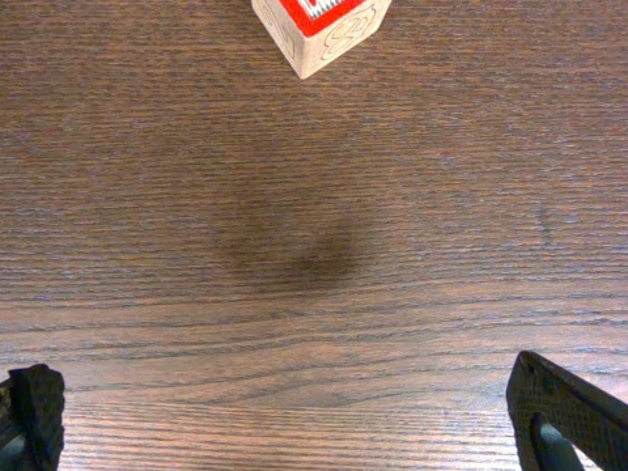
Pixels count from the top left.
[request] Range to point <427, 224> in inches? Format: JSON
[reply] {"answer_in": 5.5}
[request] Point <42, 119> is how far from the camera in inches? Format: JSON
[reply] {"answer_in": 5.2}
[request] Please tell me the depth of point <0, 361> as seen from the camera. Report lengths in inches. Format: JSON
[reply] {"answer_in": 5.3}
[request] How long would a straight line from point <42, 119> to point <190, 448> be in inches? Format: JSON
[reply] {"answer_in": 4.7}
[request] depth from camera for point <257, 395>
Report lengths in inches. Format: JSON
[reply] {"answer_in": 5.5}
